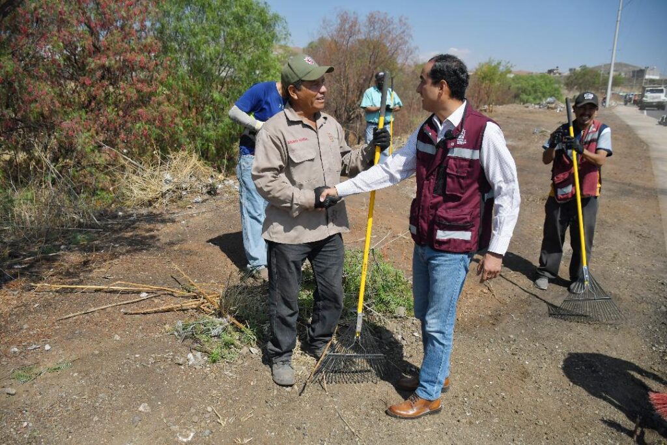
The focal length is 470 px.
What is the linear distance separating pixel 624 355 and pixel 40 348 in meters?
4.54

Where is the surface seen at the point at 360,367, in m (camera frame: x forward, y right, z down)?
(3.40, 0.19, 1.05)

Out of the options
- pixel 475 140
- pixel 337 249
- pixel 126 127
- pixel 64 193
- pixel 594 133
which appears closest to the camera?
pixel 475 140

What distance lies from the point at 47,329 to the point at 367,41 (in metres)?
11.0

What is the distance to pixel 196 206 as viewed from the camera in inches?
274

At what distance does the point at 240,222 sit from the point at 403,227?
224 centimetres

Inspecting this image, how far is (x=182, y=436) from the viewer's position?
2771mm

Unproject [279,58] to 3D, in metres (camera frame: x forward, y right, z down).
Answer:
(9.00, -1.04, -3.12)

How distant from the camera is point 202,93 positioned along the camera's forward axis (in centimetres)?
850

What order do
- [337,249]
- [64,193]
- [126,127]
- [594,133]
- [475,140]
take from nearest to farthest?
1. [475,140]
2. [337,249]
3. [594,133]
4. [64,193]
5. [126,127]

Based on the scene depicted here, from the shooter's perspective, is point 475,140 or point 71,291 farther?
point 71,291

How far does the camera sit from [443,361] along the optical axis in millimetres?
2900

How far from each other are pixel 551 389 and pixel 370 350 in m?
1.35

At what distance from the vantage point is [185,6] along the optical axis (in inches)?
325

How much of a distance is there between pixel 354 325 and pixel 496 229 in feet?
4.86

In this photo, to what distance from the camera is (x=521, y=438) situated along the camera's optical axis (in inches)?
116

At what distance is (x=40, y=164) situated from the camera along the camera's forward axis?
657cm

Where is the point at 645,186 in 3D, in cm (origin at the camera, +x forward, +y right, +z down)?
(966, 639, -75)

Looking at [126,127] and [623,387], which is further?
[126,127]

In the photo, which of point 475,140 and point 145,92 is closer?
point 475,140

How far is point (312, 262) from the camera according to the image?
129 inches

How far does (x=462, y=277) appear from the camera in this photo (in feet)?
9.04

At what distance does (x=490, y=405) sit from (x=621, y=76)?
276 feet
